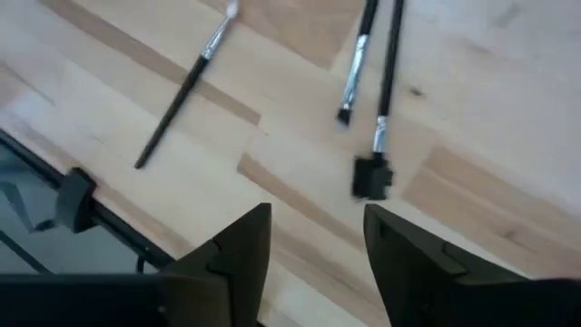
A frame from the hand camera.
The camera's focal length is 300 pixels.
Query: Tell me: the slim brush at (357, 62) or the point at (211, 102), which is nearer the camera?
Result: The slim brush at (357, 62)
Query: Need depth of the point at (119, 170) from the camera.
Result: About 24.5 centimeters
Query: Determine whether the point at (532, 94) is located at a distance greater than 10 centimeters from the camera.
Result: Yes
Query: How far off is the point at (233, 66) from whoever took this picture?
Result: About 19.4 centimeters
